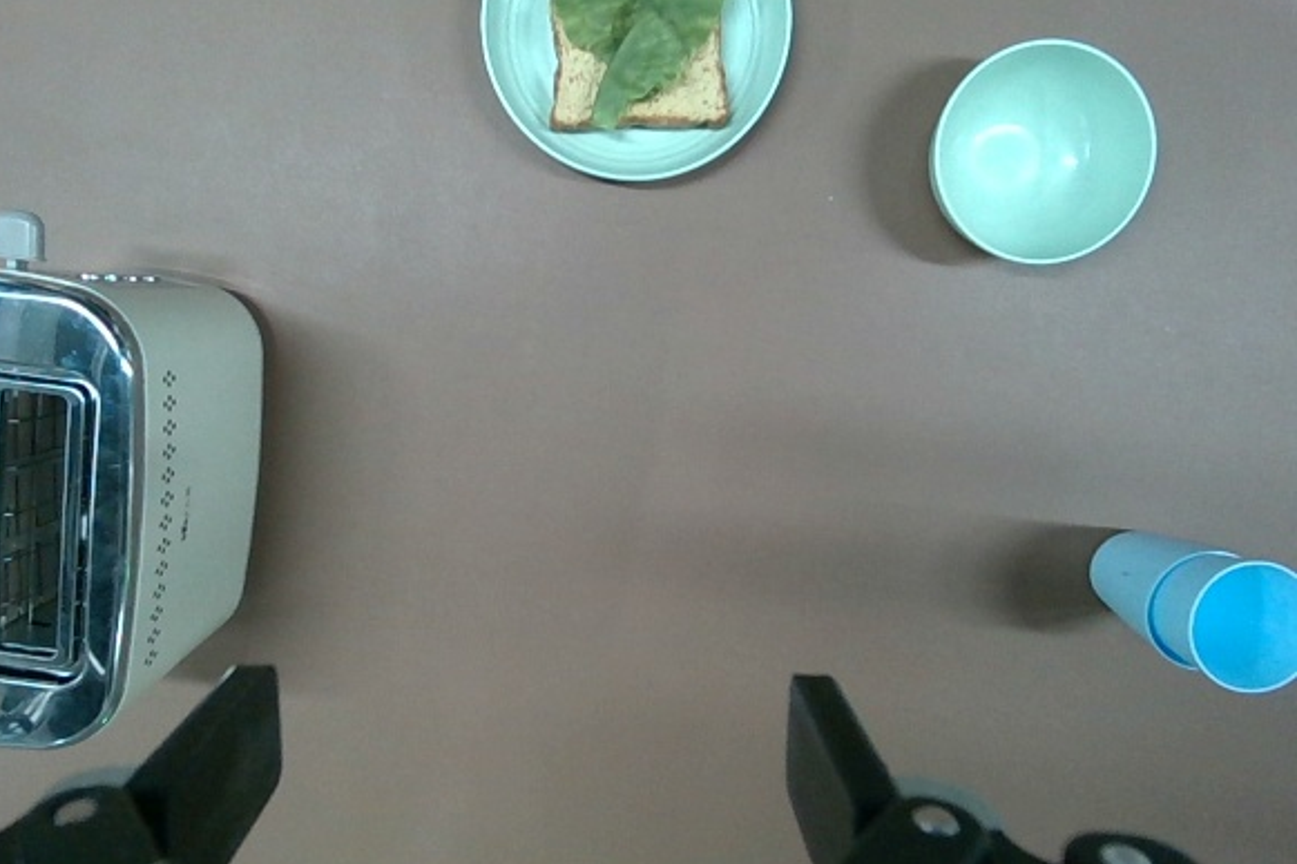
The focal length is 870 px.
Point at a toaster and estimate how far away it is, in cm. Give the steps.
Pixel: (103, 389)
Edge pixels: (65, 275), (65, 742)
Size in the image = 742 - 275 = 467 px
True size ≈ 24.8 cm
Distance from the camera = focal length × true size / size in the image = 870 × 24.8 / 467 = 46.2 cm
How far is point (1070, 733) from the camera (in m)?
0.624
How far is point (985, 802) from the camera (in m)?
0.631
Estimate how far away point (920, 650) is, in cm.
61.9
